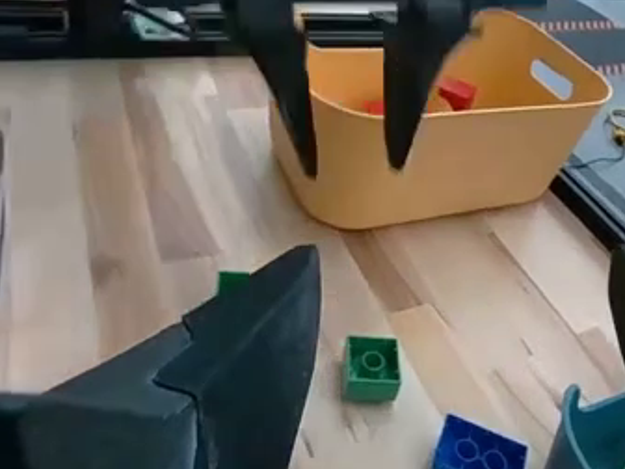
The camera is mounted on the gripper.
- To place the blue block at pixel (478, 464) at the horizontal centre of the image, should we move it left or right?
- left
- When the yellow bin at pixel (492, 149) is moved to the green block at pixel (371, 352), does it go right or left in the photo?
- left
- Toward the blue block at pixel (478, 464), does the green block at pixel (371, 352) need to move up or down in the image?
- down
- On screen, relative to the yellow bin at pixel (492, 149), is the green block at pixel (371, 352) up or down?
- down
